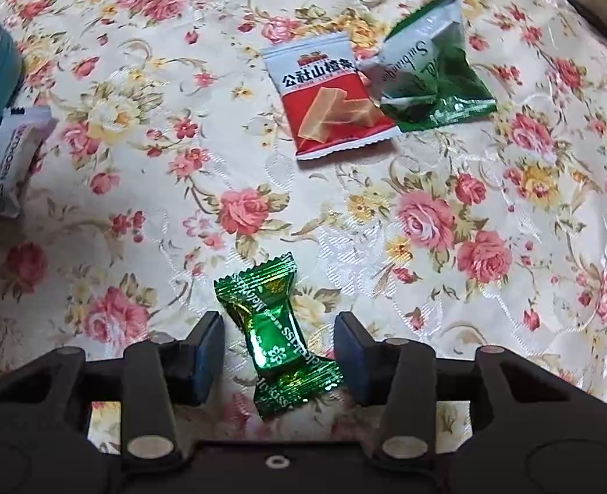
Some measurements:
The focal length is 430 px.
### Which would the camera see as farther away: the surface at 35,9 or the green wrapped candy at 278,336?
the surface at 35,9

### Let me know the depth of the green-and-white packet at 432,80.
18.3 centimetres

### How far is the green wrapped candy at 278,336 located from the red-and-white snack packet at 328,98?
11.1 centimetres

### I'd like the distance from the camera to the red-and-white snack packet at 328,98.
19.6 centimetres

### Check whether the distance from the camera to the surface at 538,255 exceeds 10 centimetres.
yep

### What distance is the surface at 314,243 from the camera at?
18.2 centimetres

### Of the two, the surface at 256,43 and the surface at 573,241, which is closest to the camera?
the surface at 573,241

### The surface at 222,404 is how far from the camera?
15.9 centimetres

